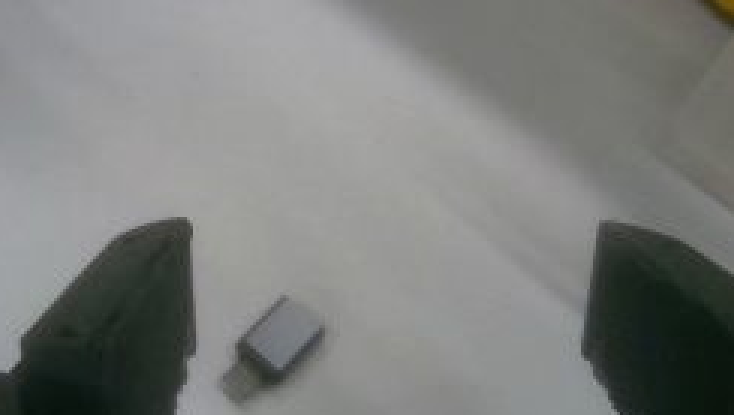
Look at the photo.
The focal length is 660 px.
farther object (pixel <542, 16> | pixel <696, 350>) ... pixel <542, 16>
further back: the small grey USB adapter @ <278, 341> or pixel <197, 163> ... pixel <197, 163>
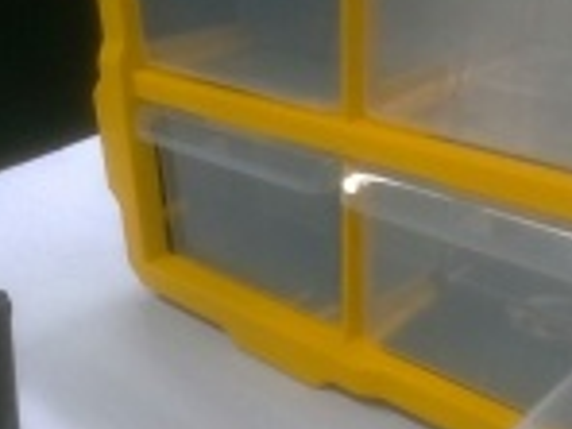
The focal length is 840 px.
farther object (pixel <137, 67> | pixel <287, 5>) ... pixel <137, 67>
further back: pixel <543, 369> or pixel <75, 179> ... pixel <75, 179>
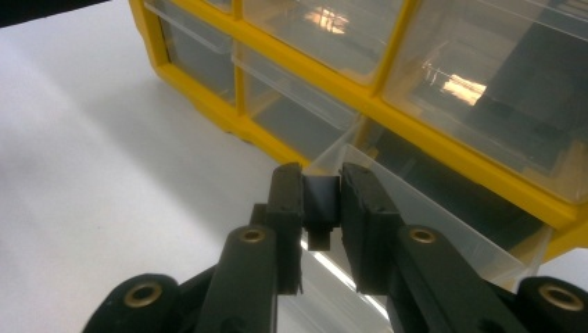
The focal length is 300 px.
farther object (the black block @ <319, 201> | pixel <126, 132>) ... pixel <126, 132>
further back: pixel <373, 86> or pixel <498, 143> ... pixel <373, 86>
